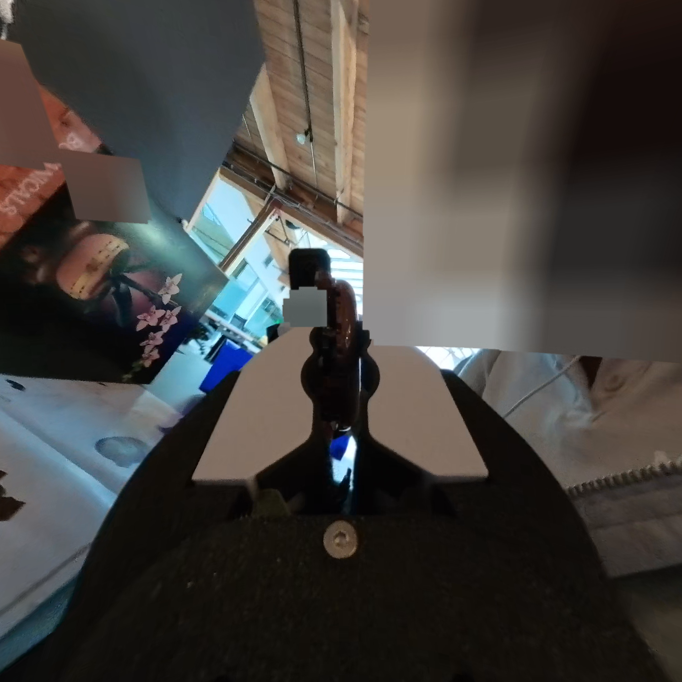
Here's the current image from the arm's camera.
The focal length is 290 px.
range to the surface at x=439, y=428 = 7.4 centimeters.
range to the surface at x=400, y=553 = 4.8 centimeters.
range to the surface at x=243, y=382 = 9.1 centimeters.
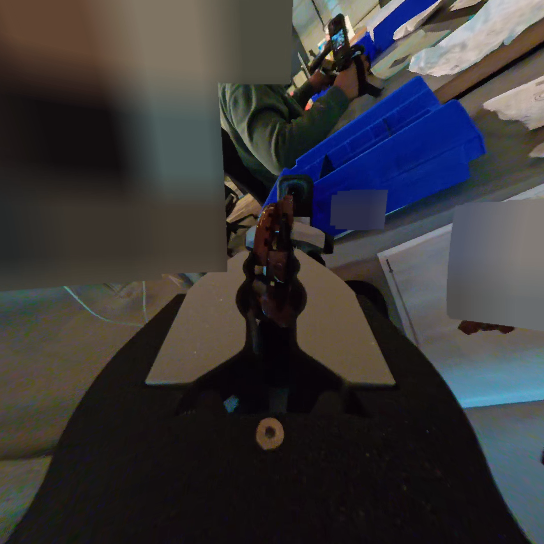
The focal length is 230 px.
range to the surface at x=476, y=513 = 4.0 centimeters.
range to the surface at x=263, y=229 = 13.3 centimeters.
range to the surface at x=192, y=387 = 6.2 centimeters.
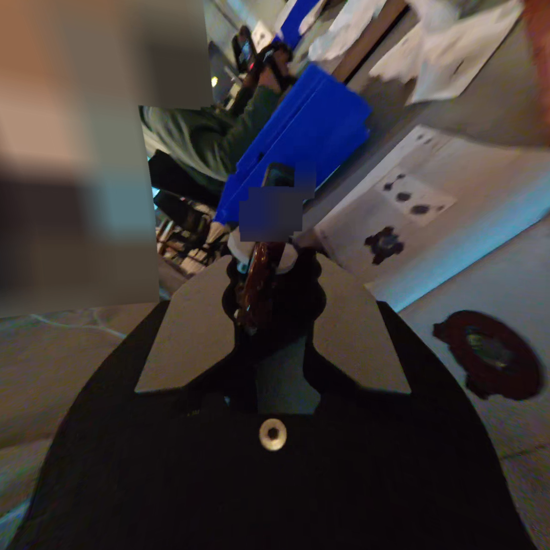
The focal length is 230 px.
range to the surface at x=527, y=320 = 13.7 centimeters.
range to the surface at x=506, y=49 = 23.3 centimeters.
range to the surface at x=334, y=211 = 33.9 centimeters.
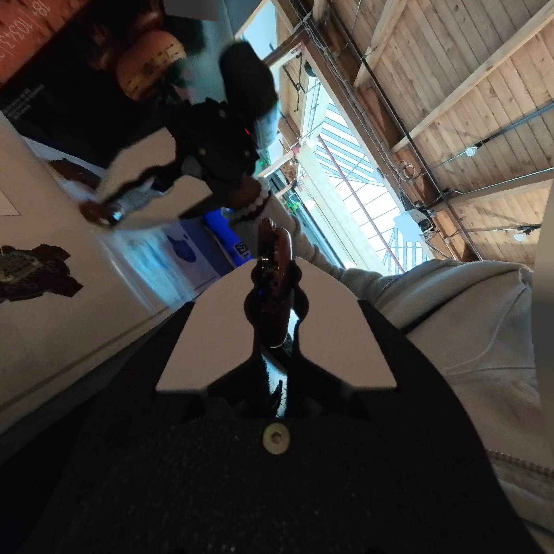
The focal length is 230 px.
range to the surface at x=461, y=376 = 22.9 centimeters.
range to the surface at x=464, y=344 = 24.8 centimeters.
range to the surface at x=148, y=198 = 29.9 centimeters.
